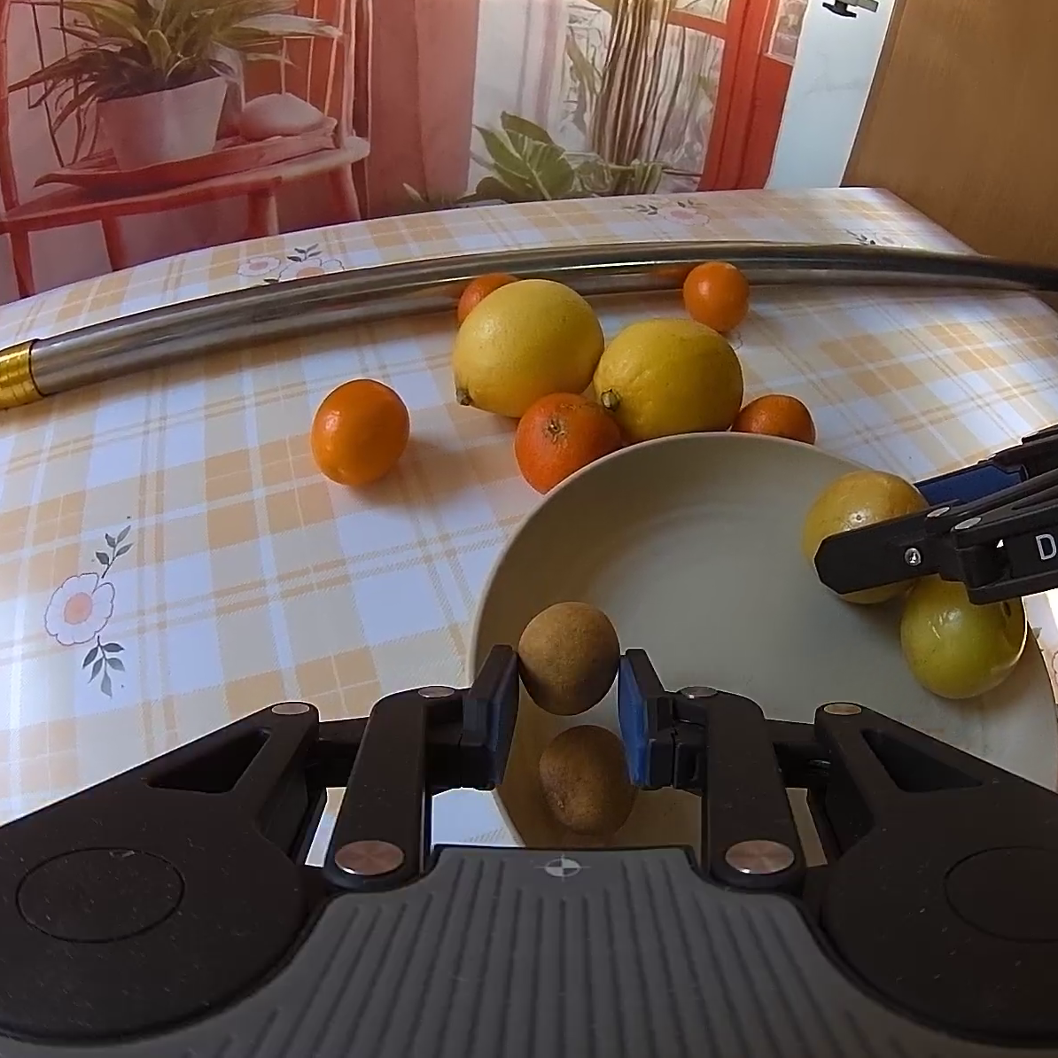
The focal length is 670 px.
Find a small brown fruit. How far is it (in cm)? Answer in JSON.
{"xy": [568, 648], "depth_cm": 14.6}
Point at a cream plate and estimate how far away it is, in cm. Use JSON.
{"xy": [681, 532], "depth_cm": 23.6}
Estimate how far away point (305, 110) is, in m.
0.56
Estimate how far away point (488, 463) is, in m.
0.26
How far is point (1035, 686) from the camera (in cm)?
18.4
